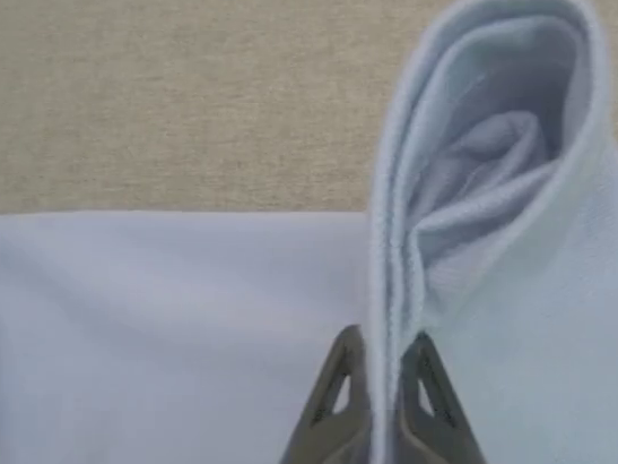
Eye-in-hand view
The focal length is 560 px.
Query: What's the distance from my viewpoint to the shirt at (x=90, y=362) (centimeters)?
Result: about 19.0 cm
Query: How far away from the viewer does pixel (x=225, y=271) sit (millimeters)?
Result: about 184 mm
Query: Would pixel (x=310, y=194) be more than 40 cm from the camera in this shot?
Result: no
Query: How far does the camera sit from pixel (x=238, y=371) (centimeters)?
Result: about 17.2 cm
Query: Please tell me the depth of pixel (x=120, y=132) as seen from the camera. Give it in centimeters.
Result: about 23.2 cm
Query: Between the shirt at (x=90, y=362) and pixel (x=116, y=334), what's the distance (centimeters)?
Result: about 1.3 cm
